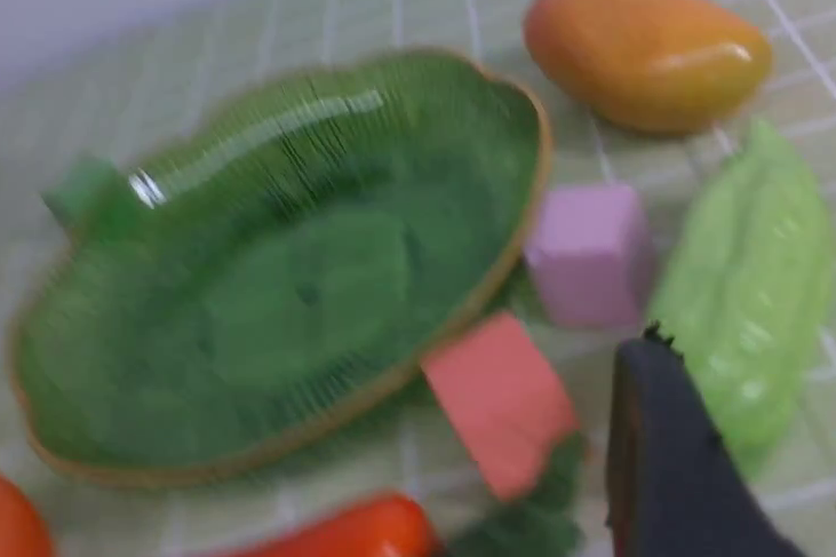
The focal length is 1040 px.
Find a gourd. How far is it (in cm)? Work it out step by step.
Location: (750, 283)
Edge pixels: (667, 264), (823, 325)
Apparent size = √((823 - 667)² + (325 - 264)²) = 168 px
Actual size ≈ 4.7 cm
Depth = focal length · actual size / apparent size = 1040 · 4.7 / 168 = 29.1 cm
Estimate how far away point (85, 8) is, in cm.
81.8
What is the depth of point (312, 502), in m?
0.36
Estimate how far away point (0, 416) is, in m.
0.49
